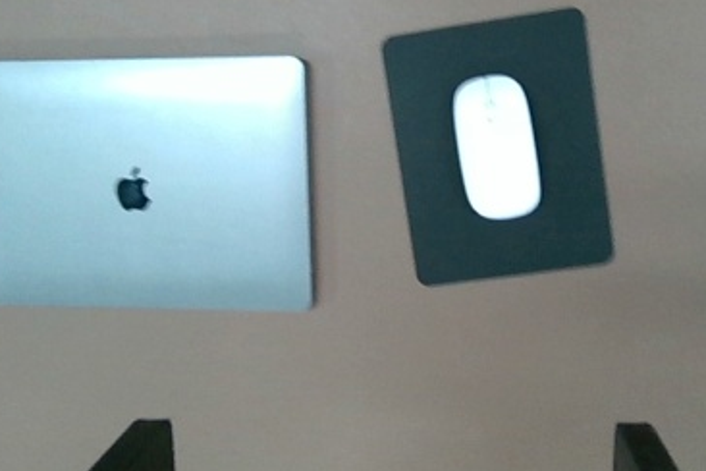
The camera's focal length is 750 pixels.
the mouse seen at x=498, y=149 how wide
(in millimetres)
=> 62
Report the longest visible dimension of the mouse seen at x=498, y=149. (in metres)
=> 0.114
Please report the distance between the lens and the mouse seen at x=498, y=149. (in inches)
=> 23.0
